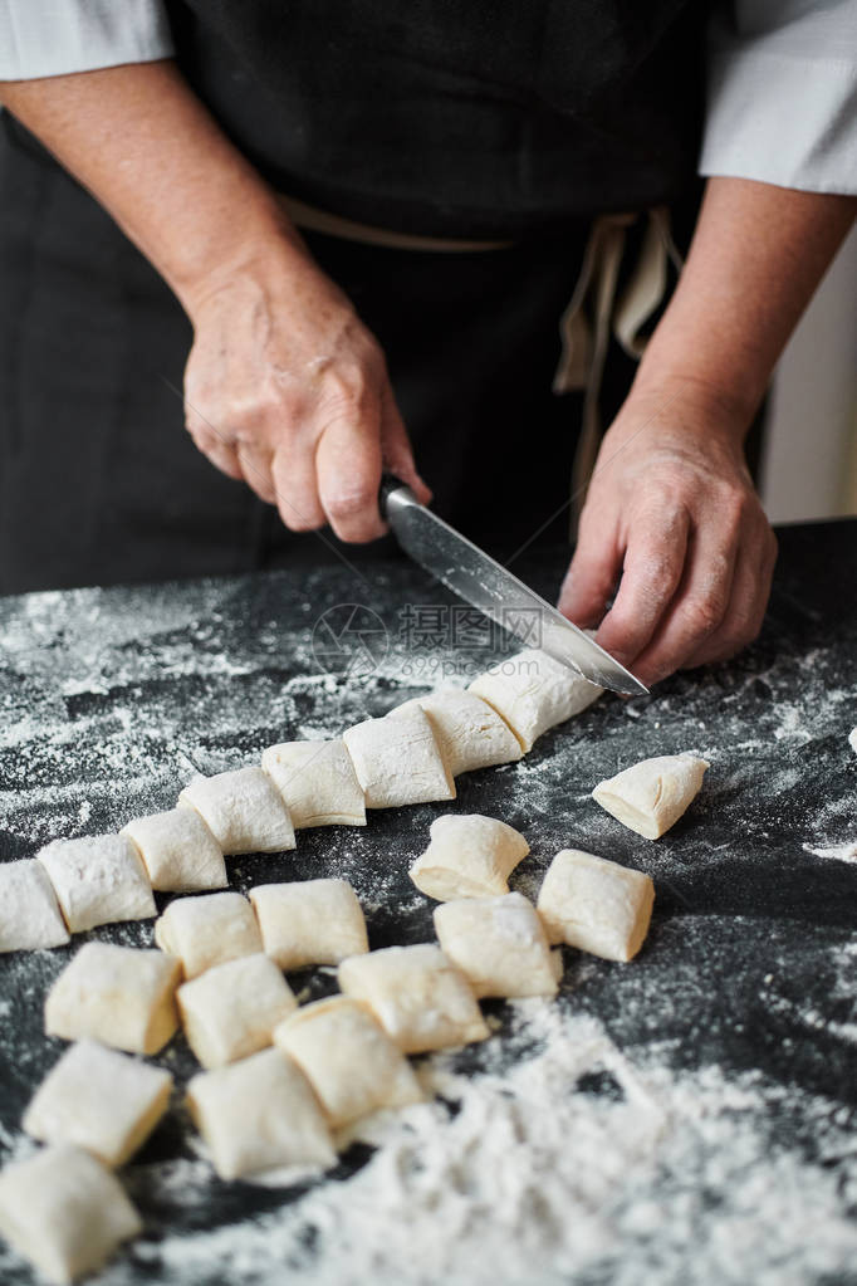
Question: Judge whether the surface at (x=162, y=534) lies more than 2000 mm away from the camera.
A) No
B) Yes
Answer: A)

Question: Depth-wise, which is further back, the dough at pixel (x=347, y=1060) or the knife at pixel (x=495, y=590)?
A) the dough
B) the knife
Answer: B)

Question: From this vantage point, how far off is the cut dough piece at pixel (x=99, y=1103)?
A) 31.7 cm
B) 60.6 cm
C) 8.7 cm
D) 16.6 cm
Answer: B)

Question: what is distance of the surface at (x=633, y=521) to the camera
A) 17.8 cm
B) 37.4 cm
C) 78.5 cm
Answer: C)

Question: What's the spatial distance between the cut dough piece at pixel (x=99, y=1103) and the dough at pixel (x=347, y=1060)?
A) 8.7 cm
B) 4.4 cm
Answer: A)

